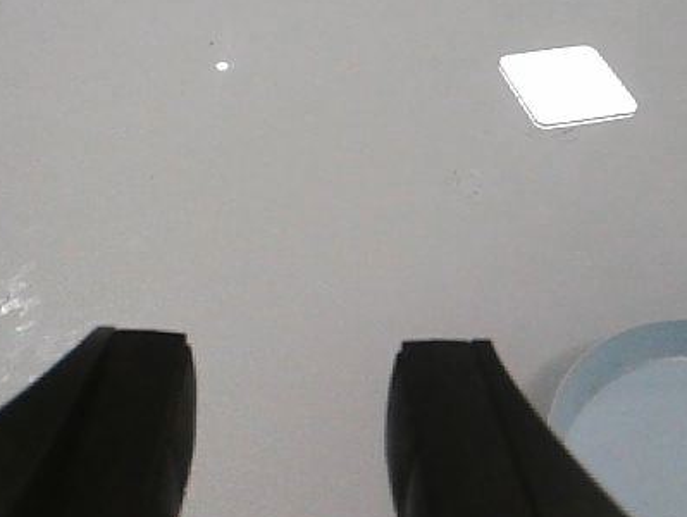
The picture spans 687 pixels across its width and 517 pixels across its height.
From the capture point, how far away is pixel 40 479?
8.1cm

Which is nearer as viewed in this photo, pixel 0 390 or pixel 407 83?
pixel 0 390

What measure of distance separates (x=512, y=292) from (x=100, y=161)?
263 mm

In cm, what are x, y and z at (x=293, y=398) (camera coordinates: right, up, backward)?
(-2.5, -6.9, -42.1)

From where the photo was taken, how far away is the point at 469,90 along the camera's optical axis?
1.940 feet

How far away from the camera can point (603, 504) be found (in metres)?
0.09

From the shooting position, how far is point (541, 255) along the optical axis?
492 mm

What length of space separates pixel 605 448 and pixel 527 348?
0.205 feet

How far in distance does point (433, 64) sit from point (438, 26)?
51 millimetres

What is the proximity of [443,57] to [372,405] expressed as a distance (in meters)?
0.30

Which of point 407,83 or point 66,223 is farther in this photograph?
point 407,83

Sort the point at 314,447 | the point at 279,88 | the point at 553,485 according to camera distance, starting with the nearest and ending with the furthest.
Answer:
the point at 553,485
the point at 314,447
the point at 279,88

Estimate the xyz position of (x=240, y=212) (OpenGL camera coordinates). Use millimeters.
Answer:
(-62, 27, -502)

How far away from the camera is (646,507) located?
15.46 inches

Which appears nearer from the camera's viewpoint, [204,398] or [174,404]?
[174,404]

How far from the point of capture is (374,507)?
1.271 ft

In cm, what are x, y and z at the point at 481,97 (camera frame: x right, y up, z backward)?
(9.6, 11.2, -58.7)

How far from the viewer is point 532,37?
639mm

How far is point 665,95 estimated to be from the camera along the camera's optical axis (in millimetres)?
598

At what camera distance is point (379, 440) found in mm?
409

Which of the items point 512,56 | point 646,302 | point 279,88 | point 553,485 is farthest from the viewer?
point 512,56

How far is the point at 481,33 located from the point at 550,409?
330mm

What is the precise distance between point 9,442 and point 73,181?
1.481ft
